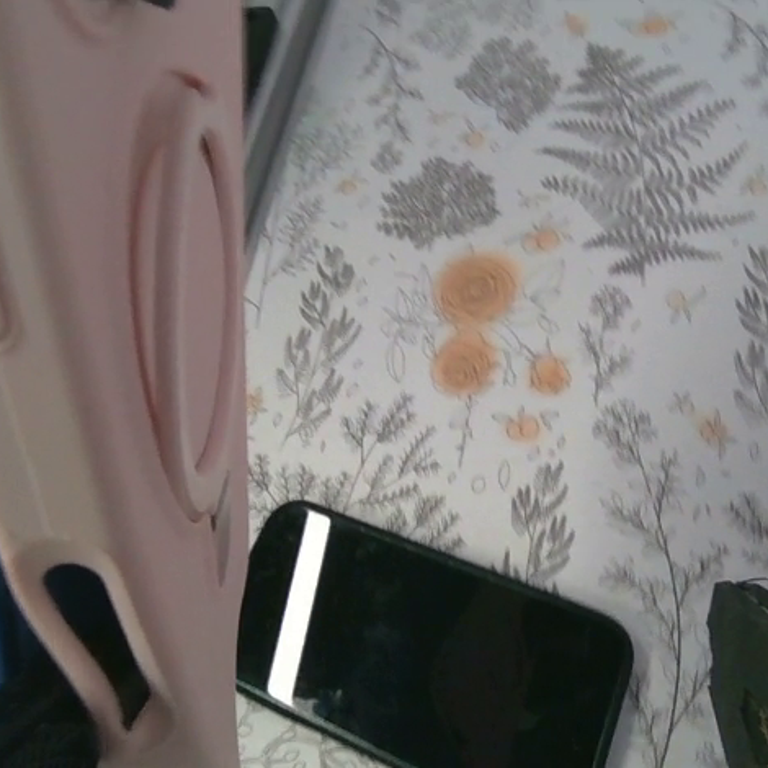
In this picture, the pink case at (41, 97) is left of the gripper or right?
left

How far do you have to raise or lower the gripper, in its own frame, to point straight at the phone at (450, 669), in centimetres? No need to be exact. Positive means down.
13

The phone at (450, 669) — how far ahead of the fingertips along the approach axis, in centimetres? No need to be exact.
11

